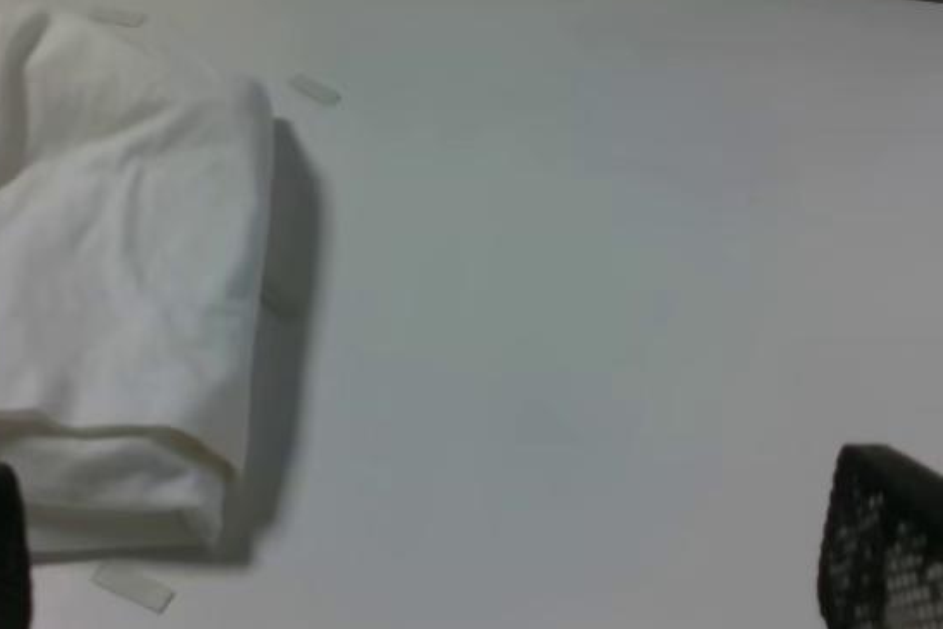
Prompt: How far past the fingertips, in the pointing direction, is the shirt at (66, 245)?
1) 563 mm
2) 126 mm
3) 60 mm
4) 266 mm
Response: 4

Prompt: Left of the end effector or right of it, where's the shirt at (66, 245)?
1) left
2) right
Response: 1

